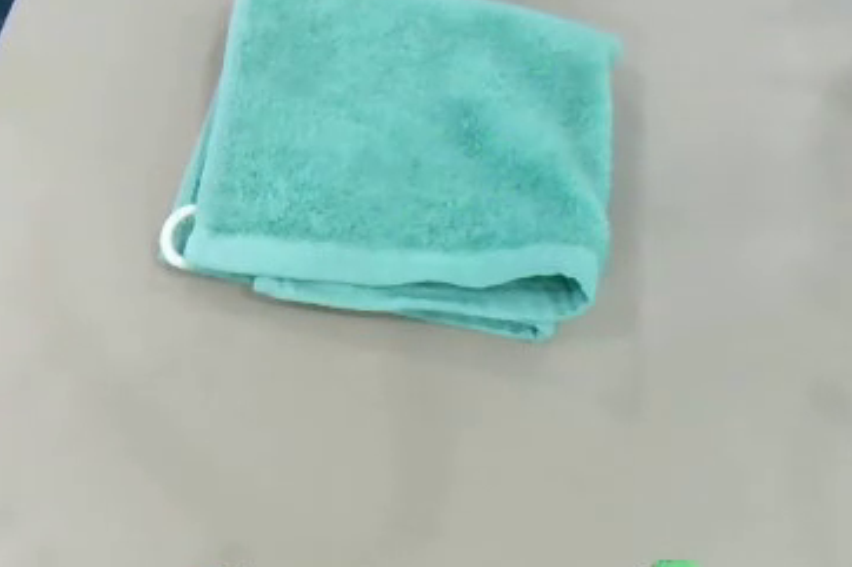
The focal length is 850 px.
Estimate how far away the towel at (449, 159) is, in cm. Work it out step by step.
True span ≈ 19.7 cm
Edges: (205, 121), (610, 185)
Span in the image = √((610 − 205)² + (185 − 121)²) = 410 px
Depth = focal length × true span ÷ span in the image = 850 × 19.7 ÷ 410 = 40.8 cm
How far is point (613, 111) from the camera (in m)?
0.430
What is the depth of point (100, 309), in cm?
37.4
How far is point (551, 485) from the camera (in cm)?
37.1
